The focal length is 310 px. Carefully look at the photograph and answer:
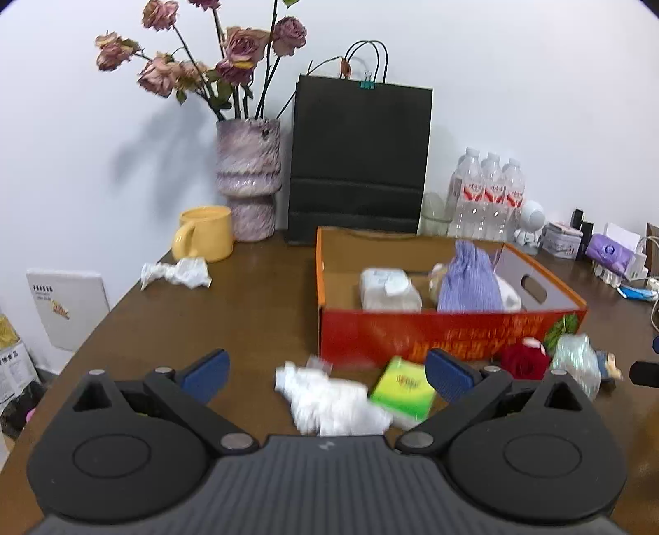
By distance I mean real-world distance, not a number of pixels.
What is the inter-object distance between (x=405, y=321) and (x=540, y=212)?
62.7 centimetres

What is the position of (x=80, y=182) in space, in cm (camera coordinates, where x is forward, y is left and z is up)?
(61.0, 67.8, 25.4)

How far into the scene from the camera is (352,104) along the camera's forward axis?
19.52 inches

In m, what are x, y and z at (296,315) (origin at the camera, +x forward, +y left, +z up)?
(0.372, 0.039, -0.049)

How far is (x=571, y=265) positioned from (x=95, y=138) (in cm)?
128.2

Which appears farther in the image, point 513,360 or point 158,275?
point 158,275

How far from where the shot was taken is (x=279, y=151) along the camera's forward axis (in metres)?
0.603

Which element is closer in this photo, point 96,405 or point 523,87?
point 96,405

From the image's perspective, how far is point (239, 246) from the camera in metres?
0.573

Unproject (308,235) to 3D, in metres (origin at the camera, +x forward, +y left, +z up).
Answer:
(0.582, 0.038, 0.077)

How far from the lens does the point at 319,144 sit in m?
0.520

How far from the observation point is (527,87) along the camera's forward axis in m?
0.550

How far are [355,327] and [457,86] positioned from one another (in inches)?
24.81

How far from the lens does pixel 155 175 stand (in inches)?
24.73

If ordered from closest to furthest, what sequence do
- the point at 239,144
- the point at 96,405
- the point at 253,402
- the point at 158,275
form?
the point at 96,405 → the point at 253,402 → the point at 158,275 → the point at 239,144

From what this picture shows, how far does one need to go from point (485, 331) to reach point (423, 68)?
587mm

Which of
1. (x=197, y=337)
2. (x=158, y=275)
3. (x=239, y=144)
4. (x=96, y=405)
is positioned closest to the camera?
(x=96, y=405)

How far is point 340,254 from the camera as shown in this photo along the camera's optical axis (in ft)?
1.554

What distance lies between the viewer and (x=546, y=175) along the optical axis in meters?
0.654

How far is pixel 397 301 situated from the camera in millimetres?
341

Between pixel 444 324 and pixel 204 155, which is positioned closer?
pixel 444 324

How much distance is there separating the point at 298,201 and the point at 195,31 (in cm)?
48.7

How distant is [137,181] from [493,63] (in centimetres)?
91.9
